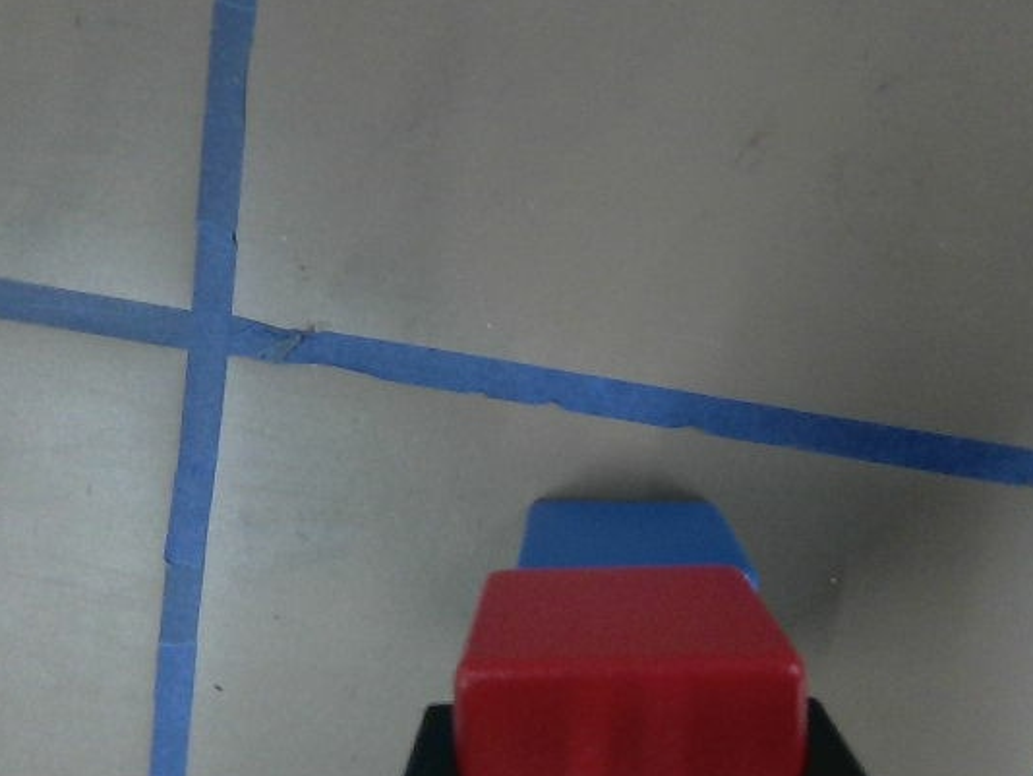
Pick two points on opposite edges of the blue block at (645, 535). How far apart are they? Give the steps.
Actual size ≈ 5.0 cm
Endpoints: (525, 524), (741, 545)
Apparent size = √((741 − 525)² + (545 − 524)²) = 217 px
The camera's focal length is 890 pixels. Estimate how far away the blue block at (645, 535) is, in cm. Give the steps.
Distance = focal length × actual size ÷ apparent size = 890 × 5.0 ÷ 217 = 20.5 cm
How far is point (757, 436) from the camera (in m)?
0.23
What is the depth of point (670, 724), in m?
0.13
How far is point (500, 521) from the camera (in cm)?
23.1
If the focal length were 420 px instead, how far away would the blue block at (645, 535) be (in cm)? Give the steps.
Distance = focal length × actual size ÷ apparent size = 420 × 5.0 ÷ 217 = 9.7 cm
